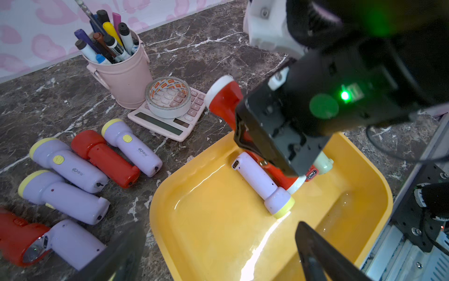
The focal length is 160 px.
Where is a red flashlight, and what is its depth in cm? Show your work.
Location: (89, 145)
Edges: (76, 135), (136, 180)
Span in the image = √((136 − 76)² + (180 − 135)²) = 75 px
Actual span ≈ 12.5 cm
Depth = focal length × actual span ÷ span in the image = 160 × 12.5 ÷ 75 = 26.7 cm
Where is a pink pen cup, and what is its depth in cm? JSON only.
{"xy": [125, 77], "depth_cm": 27.9}
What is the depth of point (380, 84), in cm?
7.0
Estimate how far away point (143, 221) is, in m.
0.27
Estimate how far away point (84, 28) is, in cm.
39.7
